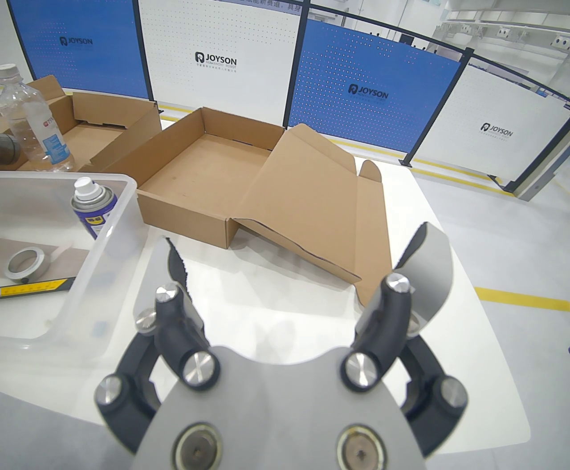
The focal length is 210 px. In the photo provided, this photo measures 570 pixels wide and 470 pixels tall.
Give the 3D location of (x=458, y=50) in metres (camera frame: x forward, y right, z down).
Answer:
(1.627, 1.455, -1.457)

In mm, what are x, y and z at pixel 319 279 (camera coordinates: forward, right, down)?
(316, 52, 79)

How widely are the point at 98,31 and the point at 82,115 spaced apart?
2388mm

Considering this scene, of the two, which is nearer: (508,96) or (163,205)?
(163,205)

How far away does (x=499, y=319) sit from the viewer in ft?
3.841

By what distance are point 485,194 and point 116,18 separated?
395.0 cm

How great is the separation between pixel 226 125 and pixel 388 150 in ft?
7.517

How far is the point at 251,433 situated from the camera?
0.047 metres

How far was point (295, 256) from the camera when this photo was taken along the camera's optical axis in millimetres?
338

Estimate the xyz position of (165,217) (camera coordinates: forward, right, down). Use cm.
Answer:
(30.8, -17.3, -1.1)

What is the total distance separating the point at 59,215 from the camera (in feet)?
0.934

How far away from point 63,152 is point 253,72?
206.3 cm

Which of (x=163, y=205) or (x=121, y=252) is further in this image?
(x=163, y=205)

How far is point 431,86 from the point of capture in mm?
1821

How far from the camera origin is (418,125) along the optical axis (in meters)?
2.069

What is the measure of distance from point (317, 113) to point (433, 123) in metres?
1.151

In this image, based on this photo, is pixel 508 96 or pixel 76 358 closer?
pixel 76 358

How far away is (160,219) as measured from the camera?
0.315m

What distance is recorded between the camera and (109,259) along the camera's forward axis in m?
0.221

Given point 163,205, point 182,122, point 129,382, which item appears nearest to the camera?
point 129,382

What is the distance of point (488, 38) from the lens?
2094 millimetres

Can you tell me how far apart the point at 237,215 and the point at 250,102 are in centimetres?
225.3

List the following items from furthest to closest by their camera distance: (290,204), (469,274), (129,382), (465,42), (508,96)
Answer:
(465,42)
(508,96)
(469,274)
(290,204)
(129,382)
